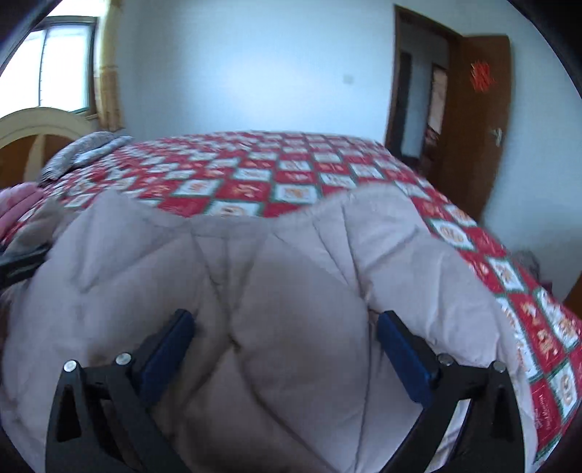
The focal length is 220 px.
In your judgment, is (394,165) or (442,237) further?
(394,165)

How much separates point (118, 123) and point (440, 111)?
4.686 metres

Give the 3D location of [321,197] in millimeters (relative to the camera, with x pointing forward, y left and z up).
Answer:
(394, -66, 93)

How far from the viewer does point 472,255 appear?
0.275m

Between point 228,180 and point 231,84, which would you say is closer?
point 228,180

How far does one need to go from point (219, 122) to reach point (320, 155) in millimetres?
1643

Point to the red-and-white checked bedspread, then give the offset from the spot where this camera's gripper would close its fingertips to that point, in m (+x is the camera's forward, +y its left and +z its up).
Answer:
(255, 175), offset (0.350, 0.069, 0.203)

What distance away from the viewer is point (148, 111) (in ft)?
5.390

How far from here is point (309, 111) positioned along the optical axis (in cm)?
175.6

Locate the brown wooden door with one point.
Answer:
(477, 120)

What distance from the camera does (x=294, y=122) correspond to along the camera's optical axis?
1820mm

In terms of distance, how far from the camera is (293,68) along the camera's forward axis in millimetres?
1496

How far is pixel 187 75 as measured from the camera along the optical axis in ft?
4.824

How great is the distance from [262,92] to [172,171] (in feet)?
5.408

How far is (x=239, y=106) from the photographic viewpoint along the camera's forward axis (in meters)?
1.718

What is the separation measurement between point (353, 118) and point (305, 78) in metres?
0.590

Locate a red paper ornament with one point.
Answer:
(482,76)

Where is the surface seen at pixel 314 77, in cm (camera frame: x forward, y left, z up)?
(154.7, -26.9, 154.7)

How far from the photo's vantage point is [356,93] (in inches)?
63.57

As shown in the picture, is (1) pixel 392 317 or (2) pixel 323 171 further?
(2) pixel 323 171
